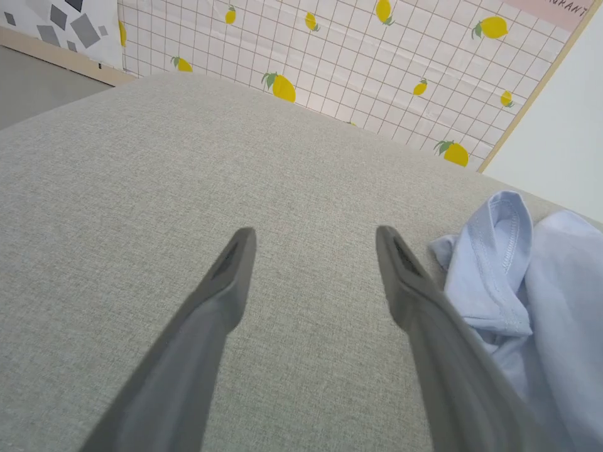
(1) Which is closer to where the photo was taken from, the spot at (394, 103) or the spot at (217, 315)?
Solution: The spot at (217, 315).
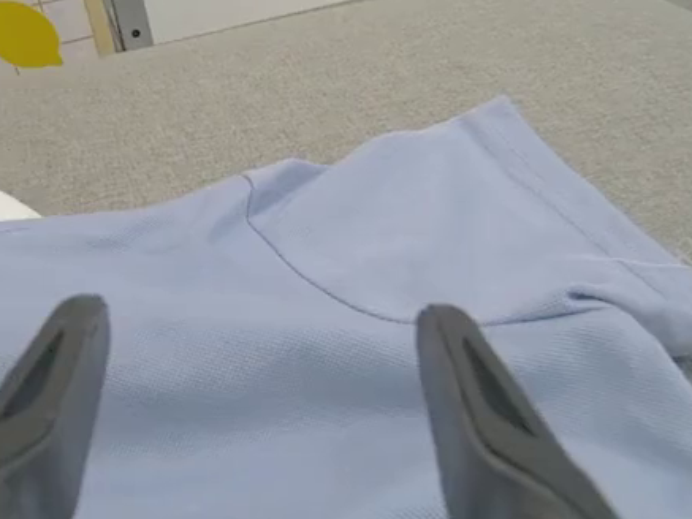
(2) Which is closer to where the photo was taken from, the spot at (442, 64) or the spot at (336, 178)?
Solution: The spot at (336, 178).
